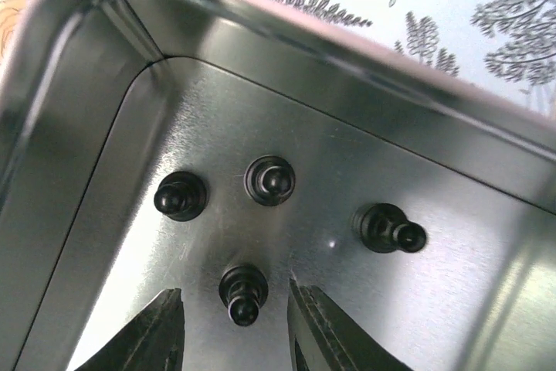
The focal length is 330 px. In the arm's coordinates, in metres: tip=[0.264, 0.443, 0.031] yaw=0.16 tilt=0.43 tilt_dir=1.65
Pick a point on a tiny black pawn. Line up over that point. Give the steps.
Tiny black pawn: pixel (243, 292)
Where the gripper would land: (242, 304)
Gap right in the image ≈ 0.000 m
Gap up in the image ≈ 0.003 m
Image right, in the arm's axes = (cos(yaw), sin(yaw)) = (cos(0.16), sin(0.16)) = (0.987, 0.159)
Image up, in the arm's axes = (-sin(yaw), cos(yaw)) = (-0.159, 0.987)
Move = gap right × image right + gap up × image up = 0.000 × (0.987, 0.159) + 0.003 × (-0.159, 0.987) = (0.000, 0.003) m
Goal = tip + move = (0.264, 0.443) + (0.000, 0.003) = (0.264, 0.446) m
Distance to move = √(0.000² + 0.003²) = 0.003 m
Lined up already (within 0.02 m)? 0.003 < 0.02, so yes
